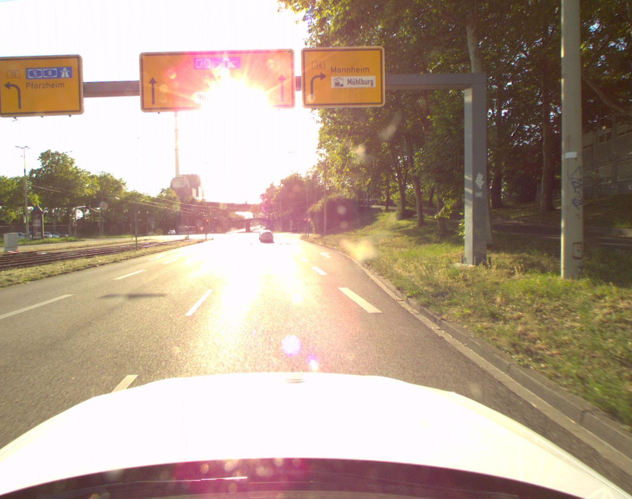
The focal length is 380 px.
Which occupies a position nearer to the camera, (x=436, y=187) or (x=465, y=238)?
(x=465, y=238)

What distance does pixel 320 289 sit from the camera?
9.65 meters

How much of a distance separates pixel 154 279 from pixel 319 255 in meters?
12.2

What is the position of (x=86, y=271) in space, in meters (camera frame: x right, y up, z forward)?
(-9.90, -0.95, 15.11)

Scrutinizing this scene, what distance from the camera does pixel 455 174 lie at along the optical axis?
1595 cm

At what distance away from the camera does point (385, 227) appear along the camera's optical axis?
133 ft

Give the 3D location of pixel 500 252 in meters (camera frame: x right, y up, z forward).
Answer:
(6.05, -0.04, 13.58)

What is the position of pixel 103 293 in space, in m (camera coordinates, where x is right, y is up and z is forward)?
(-5.46, -1.13, 9.08)

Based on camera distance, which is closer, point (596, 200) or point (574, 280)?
point (574, 280)

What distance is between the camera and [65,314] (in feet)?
21.9

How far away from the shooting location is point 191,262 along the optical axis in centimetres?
1774

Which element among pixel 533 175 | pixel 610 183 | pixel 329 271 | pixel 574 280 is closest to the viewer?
pixel 574 280

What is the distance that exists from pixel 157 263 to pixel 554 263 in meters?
15.7

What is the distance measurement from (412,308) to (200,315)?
13.2ft

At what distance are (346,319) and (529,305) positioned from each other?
285cm

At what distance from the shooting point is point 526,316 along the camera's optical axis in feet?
18.6

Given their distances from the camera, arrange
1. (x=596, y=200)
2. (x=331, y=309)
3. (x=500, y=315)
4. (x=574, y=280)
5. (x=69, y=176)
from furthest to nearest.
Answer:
(x=69, y=176)
(x=596, y=200)
(x=574, y=280)
(x=331, y=309)
(x=500, y=315)

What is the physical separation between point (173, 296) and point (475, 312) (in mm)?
6252

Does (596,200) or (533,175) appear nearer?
(596,200)

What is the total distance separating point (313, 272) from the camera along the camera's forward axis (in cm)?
1360

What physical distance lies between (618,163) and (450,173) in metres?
19.6

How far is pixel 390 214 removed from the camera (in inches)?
1944

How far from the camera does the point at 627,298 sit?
6.60 meters
